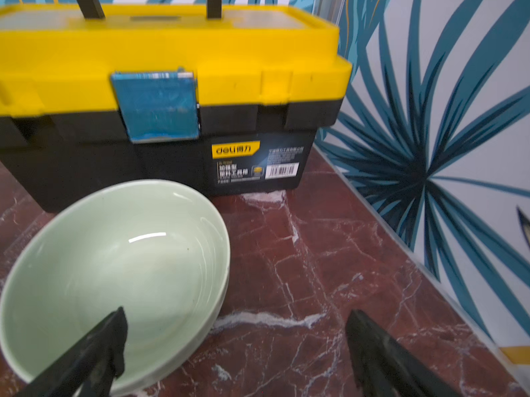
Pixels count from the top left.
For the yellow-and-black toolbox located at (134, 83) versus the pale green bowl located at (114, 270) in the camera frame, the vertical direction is up.
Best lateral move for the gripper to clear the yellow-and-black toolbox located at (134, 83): right.
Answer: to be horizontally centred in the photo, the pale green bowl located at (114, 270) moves right.
